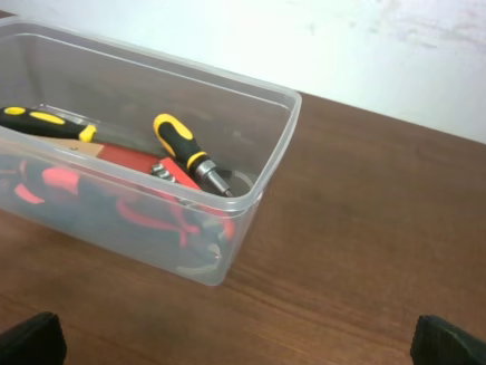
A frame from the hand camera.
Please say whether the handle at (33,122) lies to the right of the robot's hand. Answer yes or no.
No.
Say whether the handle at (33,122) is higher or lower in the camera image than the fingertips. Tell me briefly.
In the camera image, the handle at (33,122) appears higher than the fingertips.
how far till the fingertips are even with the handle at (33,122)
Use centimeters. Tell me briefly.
About 29.9 centimeters along the axis.
